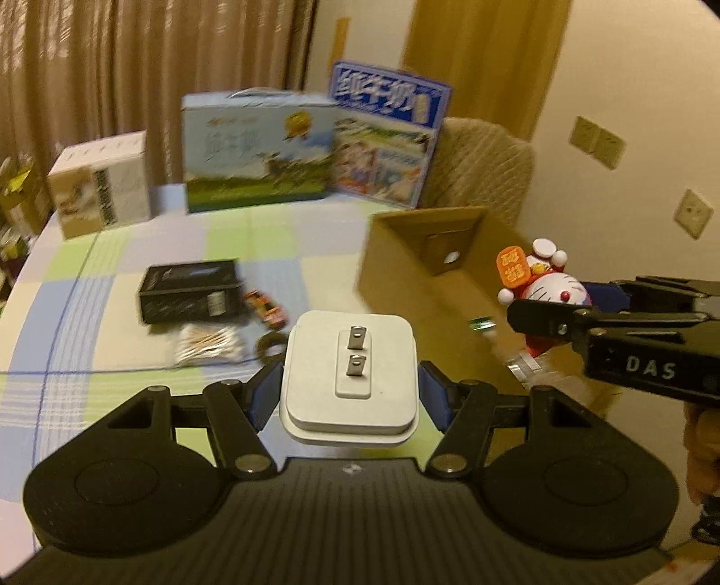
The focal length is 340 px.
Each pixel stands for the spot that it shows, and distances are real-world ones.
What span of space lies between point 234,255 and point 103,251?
23.5 centimetres

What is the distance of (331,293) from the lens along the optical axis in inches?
18.76

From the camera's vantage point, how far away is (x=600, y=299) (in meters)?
0.17

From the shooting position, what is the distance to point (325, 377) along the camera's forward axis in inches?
5.25

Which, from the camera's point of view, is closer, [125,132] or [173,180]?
[125,132]

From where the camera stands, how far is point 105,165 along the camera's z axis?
40.8 centimetres

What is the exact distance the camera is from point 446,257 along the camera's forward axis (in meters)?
0.53

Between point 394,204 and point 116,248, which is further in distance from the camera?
point 394,204

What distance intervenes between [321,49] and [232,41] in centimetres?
38.7

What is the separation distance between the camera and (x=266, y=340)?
37.9 centimetres

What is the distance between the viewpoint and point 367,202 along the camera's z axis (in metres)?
0.70

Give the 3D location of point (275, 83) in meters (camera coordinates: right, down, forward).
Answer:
(-0.322, -0.848, 1.191)

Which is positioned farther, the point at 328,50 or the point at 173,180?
the point at 173,180

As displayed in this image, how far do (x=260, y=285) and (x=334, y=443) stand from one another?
36.9 cm

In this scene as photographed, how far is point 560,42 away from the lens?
64.9 centimetres

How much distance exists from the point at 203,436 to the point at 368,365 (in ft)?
0.80

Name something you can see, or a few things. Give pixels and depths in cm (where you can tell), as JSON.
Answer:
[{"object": "toy car", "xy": [266, 308], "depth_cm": 41.0}, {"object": "white carton", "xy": [99, 184], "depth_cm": 42.1}, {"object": "white power adapter", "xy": [350, 378], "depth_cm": 13.1}, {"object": "black box", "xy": [186, 290], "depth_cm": 34.8}, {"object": "brown hair tie", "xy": [269, 346]}]

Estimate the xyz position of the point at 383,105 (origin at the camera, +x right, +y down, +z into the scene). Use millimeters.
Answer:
(58, -346, 572)
